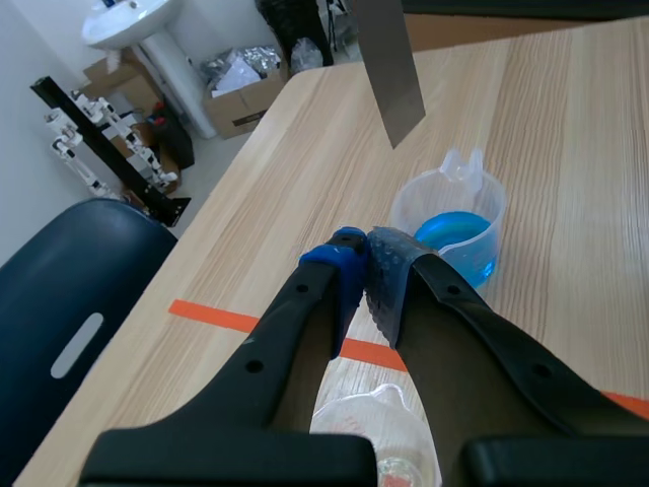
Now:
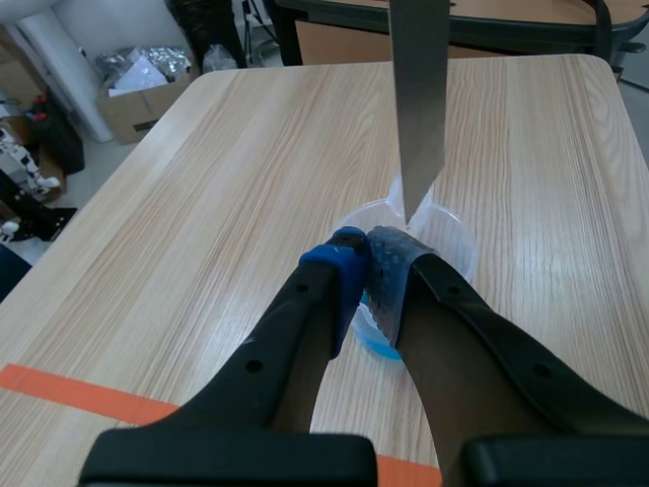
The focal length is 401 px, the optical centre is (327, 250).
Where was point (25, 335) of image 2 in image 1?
[184, 281]
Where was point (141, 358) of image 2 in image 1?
[263, 295]
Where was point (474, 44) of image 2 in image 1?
[546, 16]
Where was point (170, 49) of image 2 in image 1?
[262, 48]
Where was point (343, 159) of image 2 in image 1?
[414, 139]
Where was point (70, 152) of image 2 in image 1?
[183, 150]
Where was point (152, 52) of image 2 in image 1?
[247, 52]
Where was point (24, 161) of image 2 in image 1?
[150, 160]
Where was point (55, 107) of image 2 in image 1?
[170, 111]
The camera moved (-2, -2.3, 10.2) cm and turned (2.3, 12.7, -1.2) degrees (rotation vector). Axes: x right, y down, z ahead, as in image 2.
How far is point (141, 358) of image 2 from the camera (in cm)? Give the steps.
Same point in image 1: (263, 295)
Lens distortion: small
Without the rotation = (263, 295) rotated by (-2.3, -12.7, 1.2) degrees = (165, 312)
Parallax in y = 312 - 358 = -46 px
Pixels from centre = 312 - 250 = 62 px
Depth = (focal length * move down - pixels from centre * move ahead) / parallax = (401 * (-2.3) - 62 * 10.2) / (-46) = (-922.3 - 632.4) / (-46) = -1554.7 / (-46) = 33.8 cm
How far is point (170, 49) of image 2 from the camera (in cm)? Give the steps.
Same point in image 1: (262, 48)
Lens distortion: small
Without the rotation = (262, 48) rotated by (-2.3, -12.7, 1.2) degrees = (172, 54)
Parallax in y = 54 - 49 = 5 px, too small to triangulate
Depth ≈ 214.0 cm
